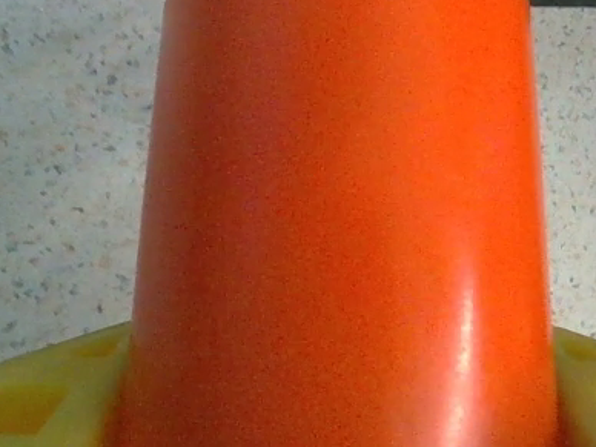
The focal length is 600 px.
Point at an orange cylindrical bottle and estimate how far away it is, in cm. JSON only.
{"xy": [341, 337], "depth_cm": 5.5}
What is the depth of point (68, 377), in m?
0.068
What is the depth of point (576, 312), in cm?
23.1
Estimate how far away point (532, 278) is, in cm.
6.5
